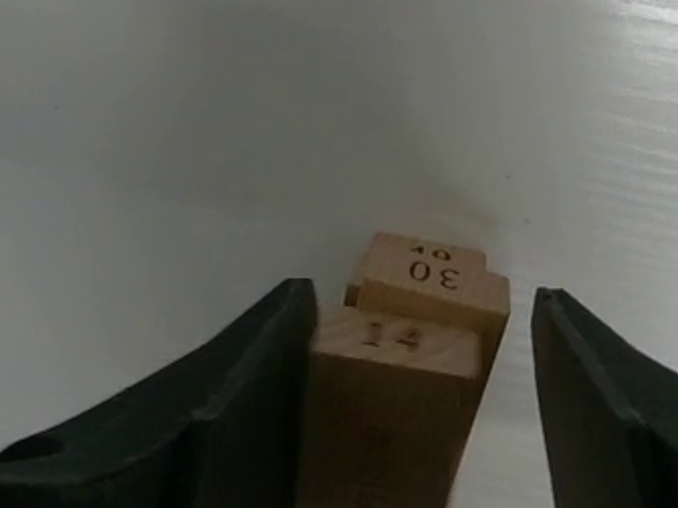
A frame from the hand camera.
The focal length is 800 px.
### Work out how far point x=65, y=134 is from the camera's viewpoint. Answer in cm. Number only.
17.6

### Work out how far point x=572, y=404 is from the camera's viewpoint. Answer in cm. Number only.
10.7

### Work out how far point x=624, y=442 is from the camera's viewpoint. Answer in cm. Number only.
7.9

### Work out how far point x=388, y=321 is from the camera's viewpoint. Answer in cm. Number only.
12.7

